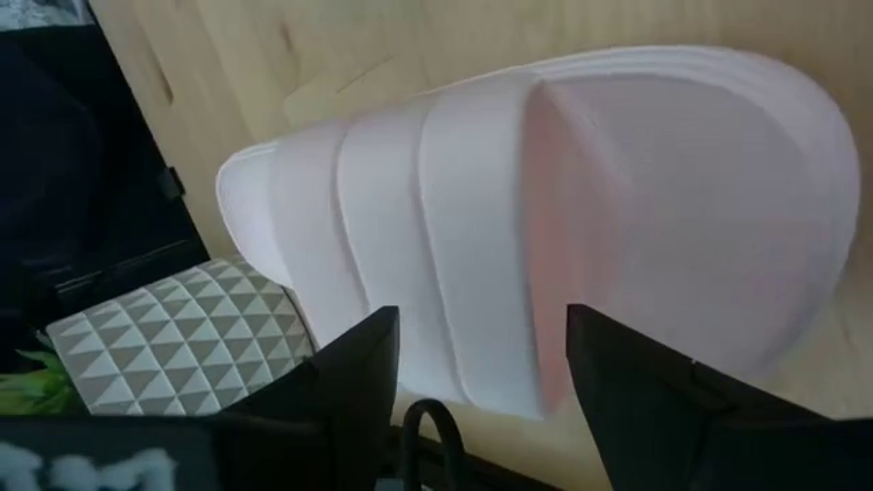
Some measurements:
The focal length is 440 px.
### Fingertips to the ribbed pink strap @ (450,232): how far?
about 25 millimeters

